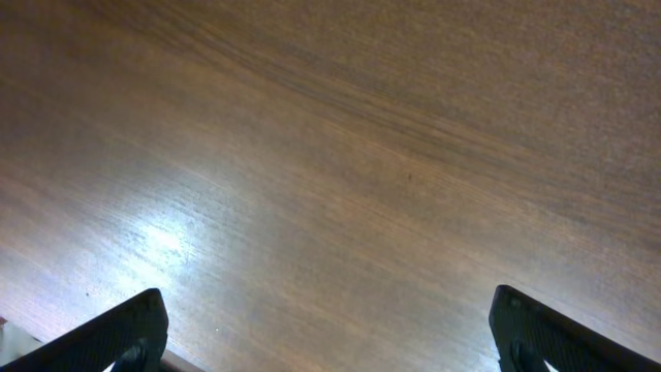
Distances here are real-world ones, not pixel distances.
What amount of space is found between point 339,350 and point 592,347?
0.281 metres

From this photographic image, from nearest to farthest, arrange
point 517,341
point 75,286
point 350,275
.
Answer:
point 517,341, point 350,275, point 75,286

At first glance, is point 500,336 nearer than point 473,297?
Yes

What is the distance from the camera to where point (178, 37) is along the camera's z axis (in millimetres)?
303

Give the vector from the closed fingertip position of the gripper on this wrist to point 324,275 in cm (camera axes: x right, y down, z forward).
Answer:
(-0.6, 4.6, 20.8)

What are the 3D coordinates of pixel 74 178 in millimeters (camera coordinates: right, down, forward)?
(-274, -9, 353)

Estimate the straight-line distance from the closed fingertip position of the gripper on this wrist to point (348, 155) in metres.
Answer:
0.197

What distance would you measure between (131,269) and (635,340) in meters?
0.455

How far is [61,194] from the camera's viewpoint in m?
0.361

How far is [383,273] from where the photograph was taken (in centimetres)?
29.1

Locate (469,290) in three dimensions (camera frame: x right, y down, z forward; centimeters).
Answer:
(11.4, 8.6, 27.6)

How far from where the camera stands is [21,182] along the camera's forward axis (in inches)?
14.63

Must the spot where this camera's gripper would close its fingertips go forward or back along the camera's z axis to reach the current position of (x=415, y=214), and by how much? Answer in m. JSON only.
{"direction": "forward", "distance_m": 0.182}

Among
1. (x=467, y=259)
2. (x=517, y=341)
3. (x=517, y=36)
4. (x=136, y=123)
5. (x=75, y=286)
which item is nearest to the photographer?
(x=517, y=341)

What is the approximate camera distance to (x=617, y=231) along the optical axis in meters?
0.245

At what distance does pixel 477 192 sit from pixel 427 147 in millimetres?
53

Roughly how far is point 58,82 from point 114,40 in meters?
0.082

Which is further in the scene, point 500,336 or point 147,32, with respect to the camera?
point 147,32

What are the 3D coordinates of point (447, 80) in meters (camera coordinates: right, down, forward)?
(0.089, -0.082, 0.257)

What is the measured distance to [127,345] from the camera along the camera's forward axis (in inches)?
3.06

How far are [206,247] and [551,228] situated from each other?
0.301m

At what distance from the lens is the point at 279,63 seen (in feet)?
0.936

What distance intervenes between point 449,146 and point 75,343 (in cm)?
25.2

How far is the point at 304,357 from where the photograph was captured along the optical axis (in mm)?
320

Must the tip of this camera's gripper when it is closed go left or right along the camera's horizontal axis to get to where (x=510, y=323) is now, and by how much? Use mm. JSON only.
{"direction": "right", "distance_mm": 47}

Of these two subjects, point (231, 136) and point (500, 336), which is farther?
point (231, 136)

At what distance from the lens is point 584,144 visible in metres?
0.242
